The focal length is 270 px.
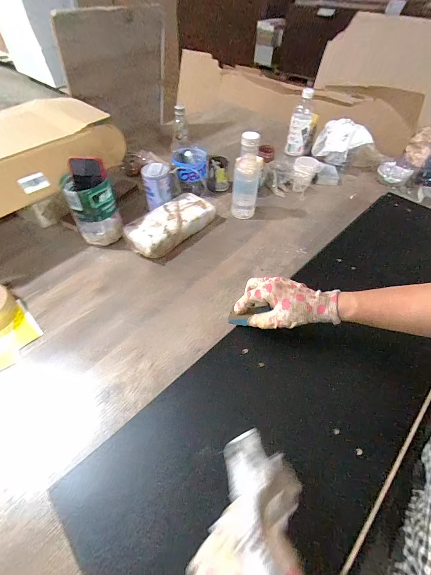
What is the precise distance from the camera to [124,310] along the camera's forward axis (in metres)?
0.565

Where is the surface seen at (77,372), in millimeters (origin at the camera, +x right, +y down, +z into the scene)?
(-246, 151, 479)

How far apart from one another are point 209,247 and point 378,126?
3.042ft

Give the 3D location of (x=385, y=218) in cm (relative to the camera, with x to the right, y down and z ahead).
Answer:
(44.2, -17.9, 69.7)

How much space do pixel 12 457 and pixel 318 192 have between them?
97.3 centimetres

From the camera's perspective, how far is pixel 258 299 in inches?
16.05

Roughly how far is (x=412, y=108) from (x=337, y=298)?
1.071m

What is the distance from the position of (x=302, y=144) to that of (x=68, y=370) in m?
0.972

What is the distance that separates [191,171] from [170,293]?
40.1cm

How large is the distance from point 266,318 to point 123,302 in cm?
32.7

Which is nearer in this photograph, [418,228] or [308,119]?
[418,228]

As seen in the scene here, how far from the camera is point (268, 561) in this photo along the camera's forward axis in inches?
7.44

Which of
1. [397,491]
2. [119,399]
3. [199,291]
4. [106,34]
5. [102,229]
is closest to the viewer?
[397,491]

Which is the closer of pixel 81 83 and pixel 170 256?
pixel 170 256

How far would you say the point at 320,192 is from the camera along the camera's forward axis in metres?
0.876

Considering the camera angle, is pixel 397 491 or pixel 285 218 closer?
pixel 397 491

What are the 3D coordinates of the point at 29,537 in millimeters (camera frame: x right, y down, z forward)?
(-235, 316, 339)

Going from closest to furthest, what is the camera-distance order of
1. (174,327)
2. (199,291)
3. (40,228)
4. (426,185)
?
1. (174,327)
2. (199,291)
3. (40,228)
4. (426,185)

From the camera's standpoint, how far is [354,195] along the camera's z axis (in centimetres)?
88.6

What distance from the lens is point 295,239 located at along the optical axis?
0.726 m

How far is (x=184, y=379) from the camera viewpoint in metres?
0.416

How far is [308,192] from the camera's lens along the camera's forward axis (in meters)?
0.868

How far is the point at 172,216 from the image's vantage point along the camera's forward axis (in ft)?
2.195
